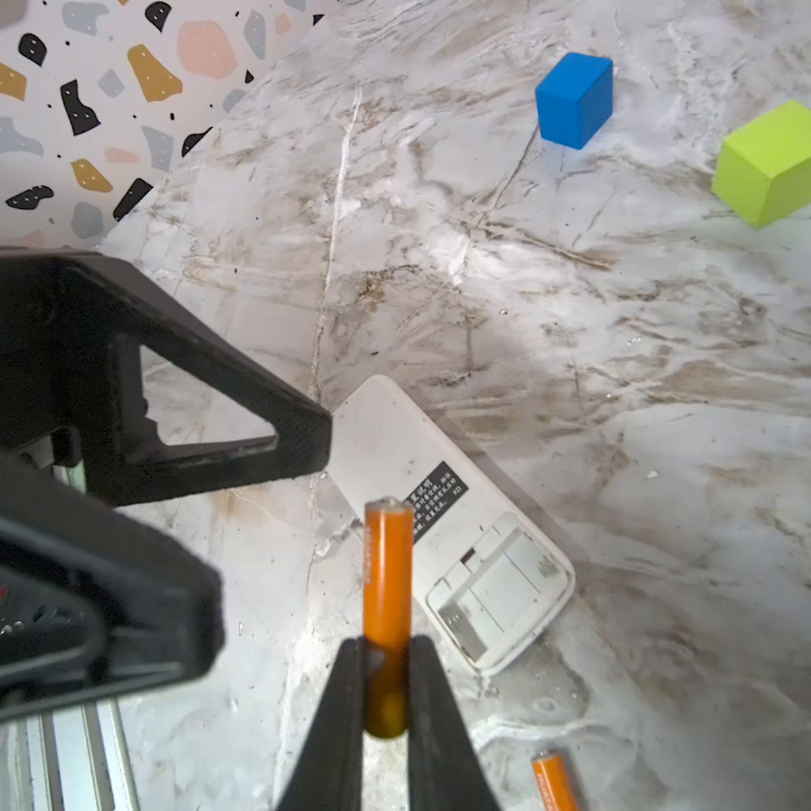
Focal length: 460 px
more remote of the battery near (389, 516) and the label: The label
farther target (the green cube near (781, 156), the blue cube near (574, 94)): The blue cube
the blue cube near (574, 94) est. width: 4.2 centimeters
